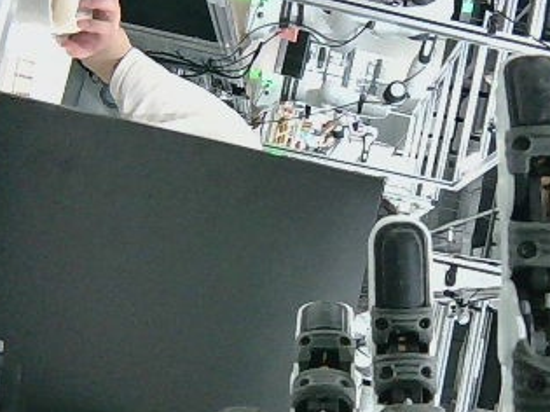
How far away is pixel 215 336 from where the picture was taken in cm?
56.7

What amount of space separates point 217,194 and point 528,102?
0.38m

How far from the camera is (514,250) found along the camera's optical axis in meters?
0.17

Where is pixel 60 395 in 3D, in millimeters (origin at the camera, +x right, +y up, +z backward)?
(-154, -137, -597)

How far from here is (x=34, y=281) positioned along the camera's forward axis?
1.895 ft

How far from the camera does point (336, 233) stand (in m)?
0.54

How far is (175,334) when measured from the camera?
57.1cm

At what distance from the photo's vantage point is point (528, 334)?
0.17 meters

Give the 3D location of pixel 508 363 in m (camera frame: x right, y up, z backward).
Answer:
(0.050, -0.034, -0.169)

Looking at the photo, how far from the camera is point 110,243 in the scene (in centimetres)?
56.2

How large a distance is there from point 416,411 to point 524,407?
5.5 cm

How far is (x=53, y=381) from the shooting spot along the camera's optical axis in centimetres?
59.5

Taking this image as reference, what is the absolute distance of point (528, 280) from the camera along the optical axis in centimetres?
16.9

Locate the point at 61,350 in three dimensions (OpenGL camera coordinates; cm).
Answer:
(-15.0, -10.2, -58.7)

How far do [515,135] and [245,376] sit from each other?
16.77 inches
